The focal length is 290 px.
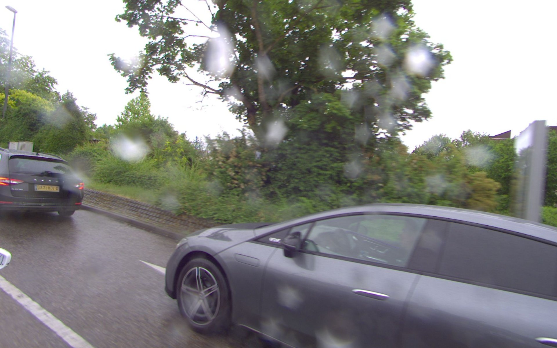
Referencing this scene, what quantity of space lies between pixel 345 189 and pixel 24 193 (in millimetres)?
6843

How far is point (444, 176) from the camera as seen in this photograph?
20.1ft

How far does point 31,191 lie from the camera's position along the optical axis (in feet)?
19.1

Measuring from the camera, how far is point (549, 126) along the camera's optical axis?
4421mm

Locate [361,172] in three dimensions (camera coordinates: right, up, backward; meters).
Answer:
(2.02, 0.23, -7.08)

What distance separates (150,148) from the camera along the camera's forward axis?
16301 millimetres

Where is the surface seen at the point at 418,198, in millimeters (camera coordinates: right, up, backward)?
(2918, -333, -6004)

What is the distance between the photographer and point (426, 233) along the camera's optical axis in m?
2.26

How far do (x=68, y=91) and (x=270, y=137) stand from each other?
2819 inches

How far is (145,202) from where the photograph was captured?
8.48 metres

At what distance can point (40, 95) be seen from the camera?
39521mm

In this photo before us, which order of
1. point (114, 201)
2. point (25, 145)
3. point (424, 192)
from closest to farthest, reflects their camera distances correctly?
point (424, 192), point (114, 201), point (25, 145)

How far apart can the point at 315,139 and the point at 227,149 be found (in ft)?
8.04

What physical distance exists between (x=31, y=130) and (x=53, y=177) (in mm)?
16831

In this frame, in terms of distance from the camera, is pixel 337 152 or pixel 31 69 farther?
pixel 31 69

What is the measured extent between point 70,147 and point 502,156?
154ft

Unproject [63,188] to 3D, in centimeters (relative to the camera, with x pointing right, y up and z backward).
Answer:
(-472, -13, -625)

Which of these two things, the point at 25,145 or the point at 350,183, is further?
the point at 25,145

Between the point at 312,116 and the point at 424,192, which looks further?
the point at 312,116

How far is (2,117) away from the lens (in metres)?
19.5

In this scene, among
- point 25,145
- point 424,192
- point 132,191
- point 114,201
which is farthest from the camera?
point 25,145

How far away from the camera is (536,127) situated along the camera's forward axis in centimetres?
446

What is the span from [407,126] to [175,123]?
17.0 m
